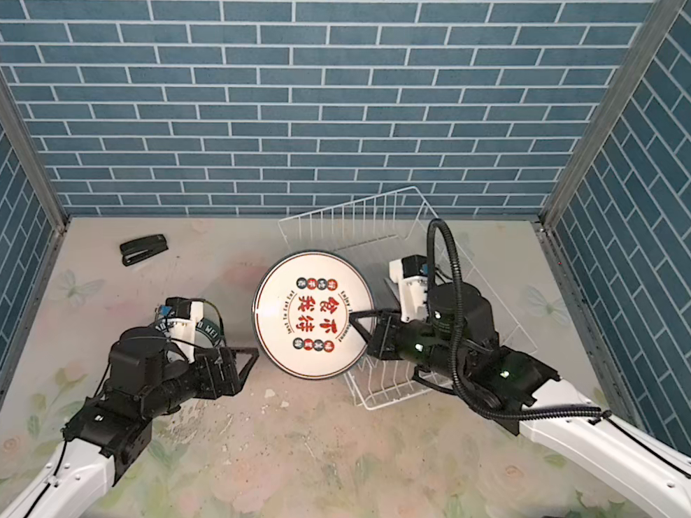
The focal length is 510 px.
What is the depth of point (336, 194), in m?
1.22
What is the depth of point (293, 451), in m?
0.88
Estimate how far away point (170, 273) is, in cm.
113.1
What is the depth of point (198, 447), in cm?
88.7
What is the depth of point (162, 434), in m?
0.90
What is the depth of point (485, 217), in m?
1.28
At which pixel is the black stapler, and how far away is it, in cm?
(148, 246), 114.7 cm
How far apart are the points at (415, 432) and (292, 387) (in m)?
0.23
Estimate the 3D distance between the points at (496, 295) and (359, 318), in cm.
34.0
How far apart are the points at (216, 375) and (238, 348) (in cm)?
4.8
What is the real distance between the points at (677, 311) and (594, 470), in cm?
52.9
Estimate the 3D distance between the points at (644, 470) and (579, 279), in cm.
80.7
